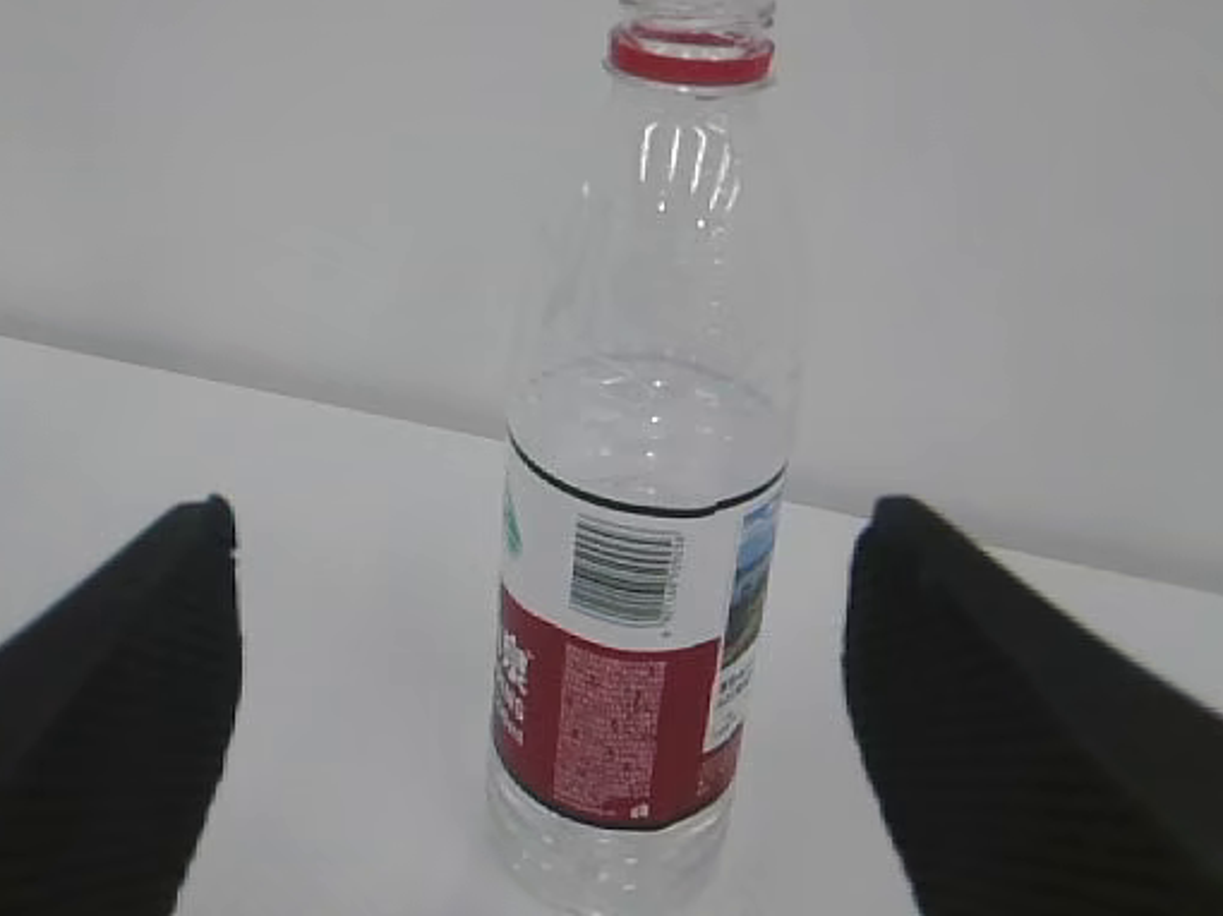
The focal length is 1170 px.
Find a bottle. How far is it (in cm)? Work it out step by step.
Location: (655, 370)
Opposite edges: (510, 428), (784, 455)
Span in pixels = √((784 - 510)² + (455 - 428)²) = 275 px
Physical span ≈ 5.8 cm
Distance from the camera = focal length × physical span / span in pixels = 1170 × 5.8 / 275 = 24.7 cm
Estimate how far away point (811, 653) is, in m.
0.38
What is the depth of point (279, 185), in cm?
48.9
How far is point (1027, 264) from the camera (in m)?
0.41
